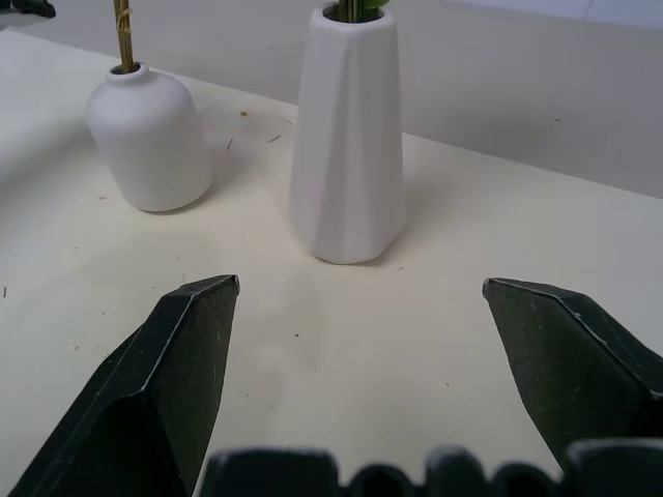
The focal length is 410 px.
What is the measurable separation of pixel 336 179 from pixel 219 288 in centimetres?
15.2

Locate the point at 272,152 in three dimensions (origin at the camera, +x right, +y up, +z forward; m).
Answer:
(-0.048, 0.085, 0.366)

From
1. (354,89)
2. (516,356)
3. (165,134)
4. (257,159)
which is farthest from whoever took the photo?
(257,159)

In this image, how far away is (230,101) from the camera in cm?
42.9

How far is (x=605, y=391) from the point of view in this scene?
63 millimetres

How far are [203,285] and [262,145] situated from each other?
1.003ft

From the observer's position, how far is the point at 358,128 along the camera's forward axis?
211mm

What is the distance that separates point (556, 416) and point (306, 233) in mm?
198

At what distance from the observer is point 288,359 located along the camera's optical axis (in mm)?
225

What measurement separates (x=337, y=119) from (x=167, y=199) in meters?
0.154

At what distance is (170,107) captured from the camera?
26.9 cm

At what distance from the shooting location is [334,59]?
0.193 metres

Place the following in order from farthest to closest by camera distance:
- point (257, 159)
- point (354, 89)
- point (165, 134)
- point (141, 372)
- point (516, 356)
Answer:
point (257, 159) → point (165, 134) → point (354, 89) → point (516, 356) → point (141, 372)

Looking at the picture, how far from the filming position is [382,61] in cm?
19.6

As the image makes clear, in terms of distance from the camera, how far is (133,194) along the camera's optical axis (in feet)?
0.965

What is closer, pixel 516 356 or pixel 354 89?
pixel 516 356

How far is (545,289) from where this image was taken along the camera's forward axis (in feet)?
0.266

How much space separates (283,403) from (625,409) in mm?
170

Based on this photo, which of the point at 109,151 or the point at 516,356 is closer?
the point at 516,356

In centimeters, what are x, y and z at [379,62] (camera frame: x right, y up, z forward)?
(2.5, 8.9, 19.5)

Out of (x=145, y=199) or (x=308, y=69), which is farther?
(x=145, y=199)

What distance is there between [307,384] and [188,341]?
0.155m

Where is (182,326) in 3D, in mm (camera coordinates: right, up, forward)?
(-24, -13, 69)
